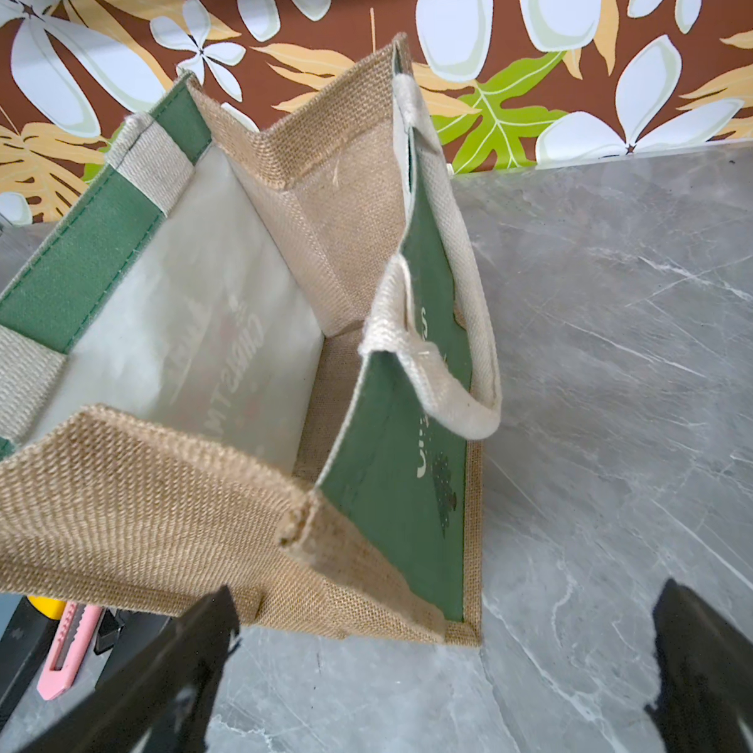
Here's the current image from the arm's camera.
For alignment with the pouch near column 128, row 468, how should the TCP move across and up or down in its own frame? No need to be exact.
=> left 9 cm, up 1 cm
How far should the end effector advance along its axis to be level with the pouch near column 128, row 468? No need to be exact.
=> 4 cm
